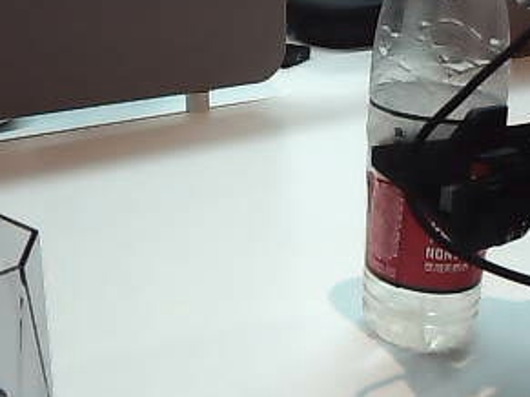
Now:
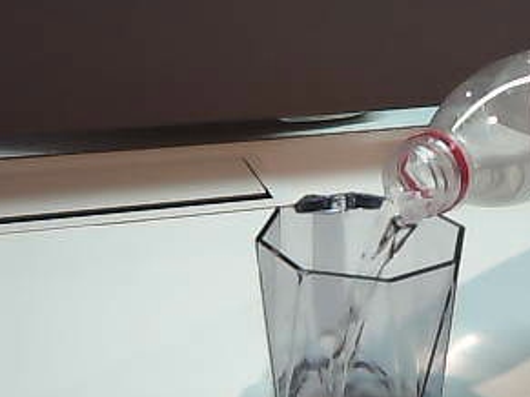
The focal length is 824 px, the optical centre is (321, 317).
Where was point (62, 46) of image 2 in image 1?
out of view
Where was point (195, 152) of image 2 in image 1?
out of view
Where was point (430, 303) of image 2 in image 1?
[1, 313]
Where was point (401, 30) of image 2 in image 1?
[28, 31]
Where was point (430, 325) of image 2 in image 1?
[8, 335]
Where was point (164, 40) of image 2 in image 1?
out of view
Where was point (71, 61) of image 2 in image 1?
out of view
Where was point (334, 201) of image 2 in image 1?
out of view
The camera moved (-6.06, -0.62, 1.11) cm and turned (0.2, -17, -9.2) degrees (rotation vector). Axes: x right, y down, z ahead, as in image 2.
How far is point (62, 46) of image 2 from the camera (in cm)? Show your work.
In image 1: out of view, so can't triangulate
Depth ≈ 63.9 cm
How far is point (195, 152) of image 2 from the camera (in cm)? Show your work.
In image 1: out of view, so can't triangulate
Depth ≈ 70.2 cm
